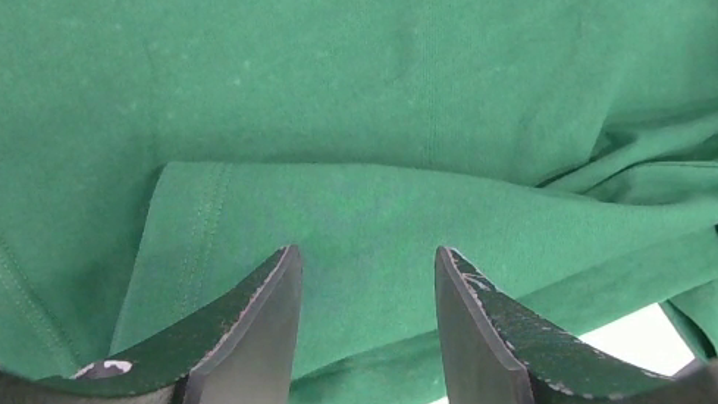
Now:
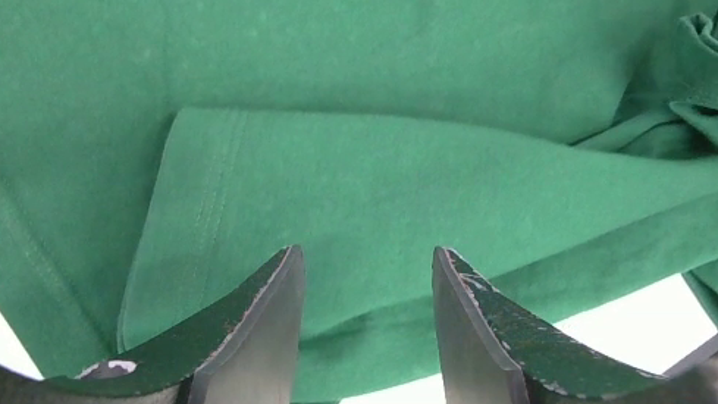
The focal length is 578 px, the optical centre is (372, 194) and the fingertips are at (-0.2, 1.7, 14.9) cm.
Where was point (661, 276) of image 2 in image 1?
[637, 307]
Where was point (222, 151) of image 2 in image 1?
[206, 206]
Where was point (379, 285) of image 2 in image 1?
[357, 335]
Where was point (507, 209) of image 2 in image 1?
[483, 258]
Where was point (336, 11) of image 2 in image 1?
[319, 57]
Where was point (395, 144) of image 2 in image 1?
[376, 196]
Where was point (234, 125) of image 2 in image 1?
[218, 179]
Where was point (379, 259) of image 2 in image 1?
[358, 309]
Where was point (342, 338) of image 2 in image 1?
[322, 380]
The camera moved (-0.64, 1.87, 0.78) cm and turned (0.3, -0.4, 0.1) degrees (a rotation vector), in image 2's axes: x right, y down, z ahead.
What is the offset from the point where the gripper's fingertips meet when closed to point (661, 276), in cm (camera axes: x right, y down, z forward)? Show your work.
Same point in image 1: (637, 307)
Lens distortion: small
Without the rotation = (637, 307) rotated by (-0.3, 0.4, -0.1) degrees = (642, 310)
Disparity in y = 310 - 276 = 34 px
Pixels from centre = 310 - 194 = 116 px
Depth = (focal length * move down - pixels from centre * move ahead) / disparity = (578 * 1.87 - 116 * 0.78) / 34 = (1080.86 - 90.48) / 34 = 990.38 / 34 = 29.1 cm
Right of the camera ≈ 14.7 cm
Down from the camera ≈ 4.2 cm
From the fingertips = (right, down, depth) - fingertips = (14.7, 4.2, 29.1) - (-0.2, 1.7, 14.9) = (14.9, 2.5, 14.2) cm
Between the fingers? no
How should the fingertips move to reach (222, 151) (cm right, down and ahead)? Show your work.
Same point in image 1: (206, 206)
Lens distortion: small
Without the rotation = (206, 206) rotated by (-0.3, 0.4, -0.1) degrees = (210, 209)
Disparity in y = 209 - 151 = 58 px
Pixels from centre = 209 - 194 = 15 px
Depth = (focal length * move down - pixels from centre * move ahead) / disparity = (578 * 1.87 - 15 * 0.78) / 58 = (1080.86 - 11.7) / 58 = 1069.16 / 58 = 18.4 cm
Right of the camera = (x - centre x) * depth / focal length = (222 - 372) * 18.4 / 578 = -4.8 cm
Down from the camera = (y - centre y) * depth / focal length = (151 - 194) * 18.4 / 578 = -1.4 cm
From the fingertips = (right, down, depth) - fingertips = (-4.8, -1.4, 18.4) - (-0.2, 1.7, 14.9) = (-4.6, -3.1, 3.5) cm
Between the fingers? no
